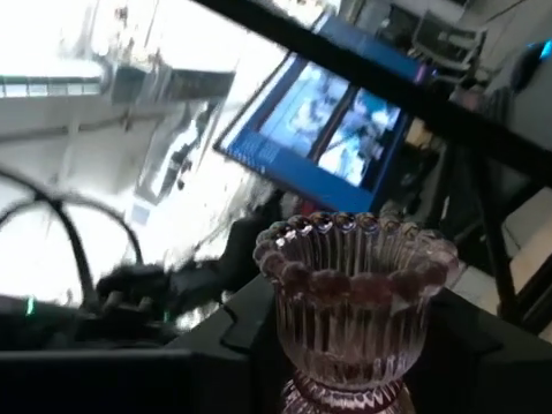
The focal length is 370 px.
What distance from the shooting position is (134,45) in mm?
3187

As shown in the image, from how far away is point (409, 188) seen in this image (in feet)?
3.182

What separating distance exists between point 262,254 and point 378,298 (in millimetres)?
28

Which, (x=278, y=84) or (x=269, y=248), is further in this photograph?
(x=278, y=84)

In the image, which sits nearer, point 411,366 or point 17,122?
point 411,366

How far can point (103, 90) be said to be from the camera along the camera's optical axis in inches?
123.74

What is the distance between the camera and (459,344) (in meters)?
0.061

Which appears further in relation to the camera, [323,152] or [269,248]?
[323,152]

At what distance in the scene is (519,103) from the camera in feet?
2.683

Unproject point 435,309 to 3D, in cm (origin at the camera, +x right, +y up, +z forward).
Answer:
(3.2, -2.1, 7.2)

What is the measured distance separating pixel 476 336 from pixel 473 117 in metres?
0.452

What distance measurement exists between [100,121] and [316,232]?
3575 millimetres

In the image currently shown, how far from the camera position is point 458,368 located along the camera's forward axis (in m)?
0.062

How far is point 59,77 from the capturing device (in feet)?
9.354

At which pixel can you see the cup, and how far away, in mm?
(354, 302), 64 mm

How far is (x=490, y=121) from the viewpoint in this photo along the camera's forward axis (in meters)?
0.437

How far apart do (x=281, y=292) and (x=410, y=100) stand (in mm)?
442

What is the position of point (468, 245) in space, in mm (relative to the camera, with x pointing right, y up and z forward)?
(415, -82, 770)
